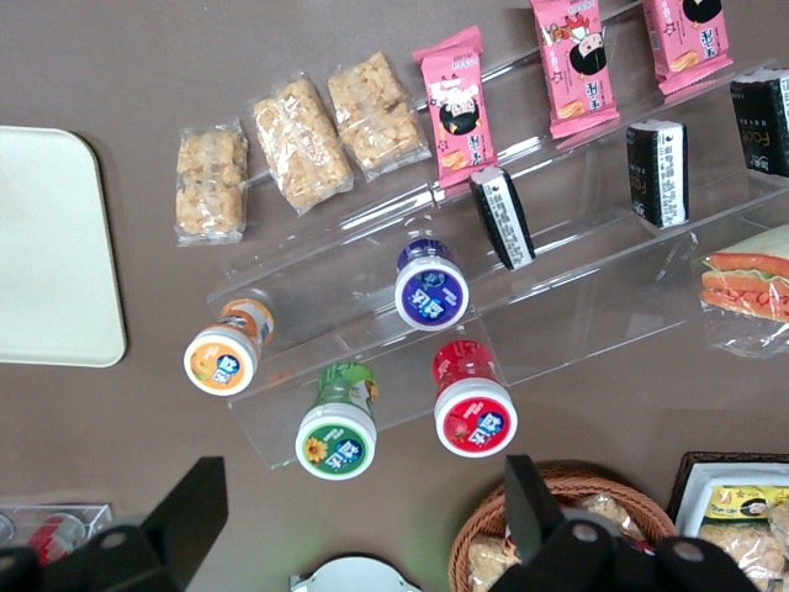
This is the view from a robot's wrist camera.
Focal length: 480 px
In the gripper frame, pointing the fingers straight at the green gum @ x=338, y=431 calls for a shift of 3.3cm left and 5.9cm down.
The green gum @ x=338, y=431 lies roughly 17.5cm from the fingertips.
